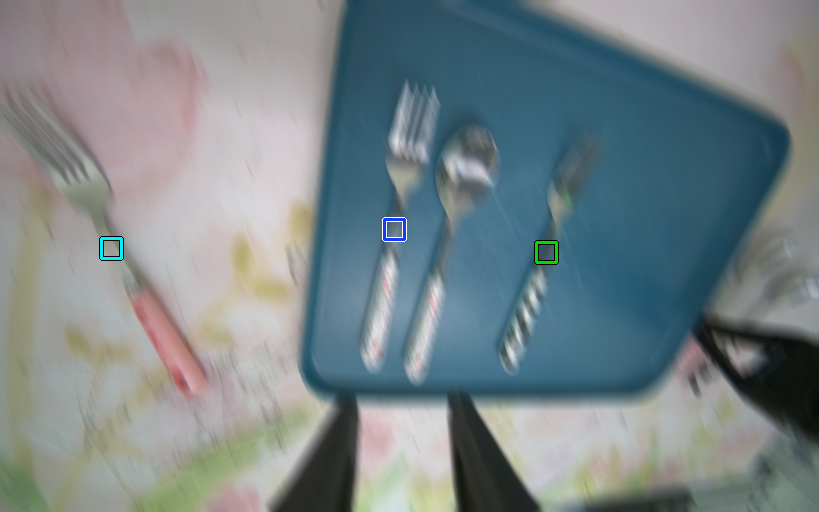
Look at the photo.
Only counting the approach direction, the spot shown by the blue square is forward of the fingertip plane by 115 mm.
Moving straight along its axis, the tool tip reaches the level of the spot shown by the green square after 138 mm.
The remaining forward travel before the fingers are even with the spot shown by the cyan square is 88 mm.
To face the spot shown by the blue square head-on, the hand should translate 7 mm to the left and 13 mm up.
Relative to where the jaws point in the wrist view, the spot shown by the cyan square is 14 mm up.
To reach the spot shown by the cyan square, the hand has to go left.
